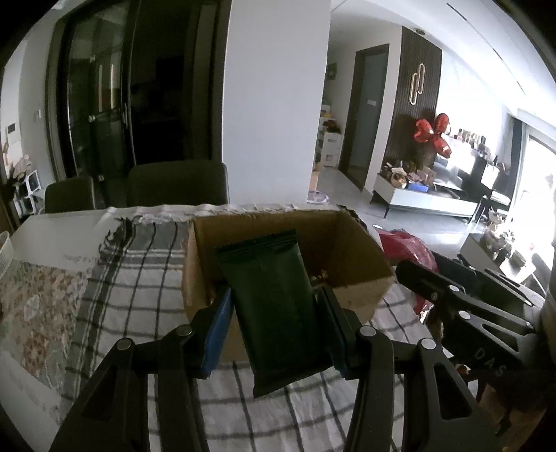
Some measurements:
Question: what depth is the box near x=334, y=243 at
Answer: It's 13.9 inches away.

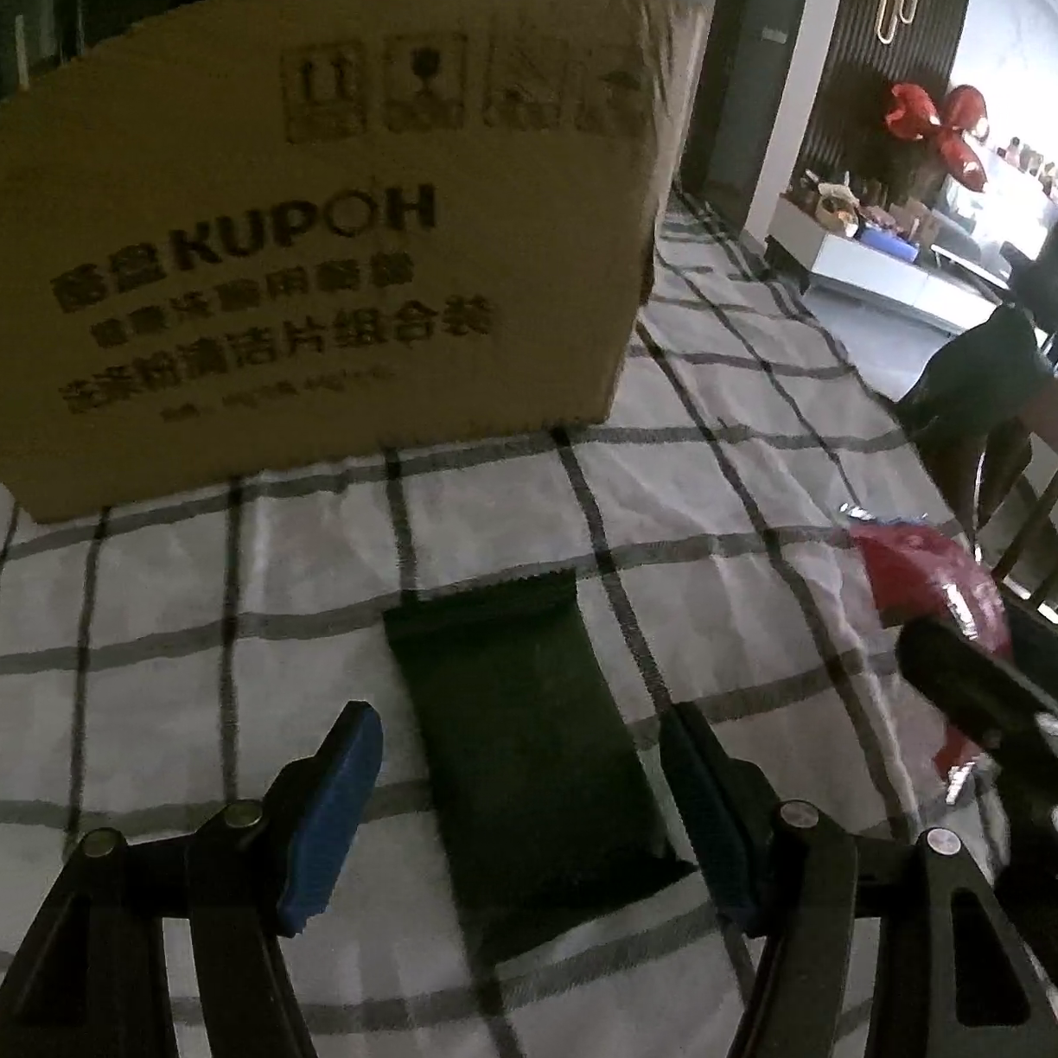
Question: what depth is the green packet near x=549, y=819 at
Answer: It's 4.3 inches away.

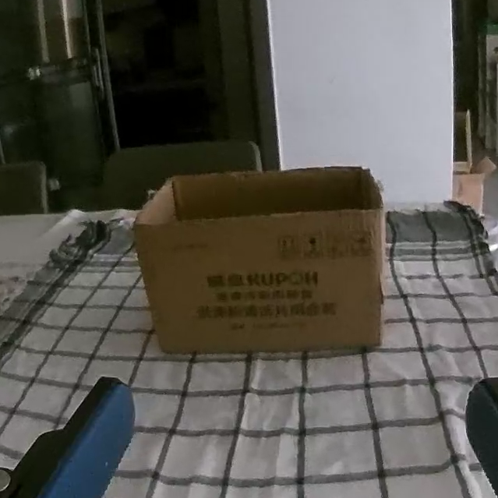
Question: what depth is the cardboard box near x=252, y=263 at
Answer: It's 17.0 inches away.

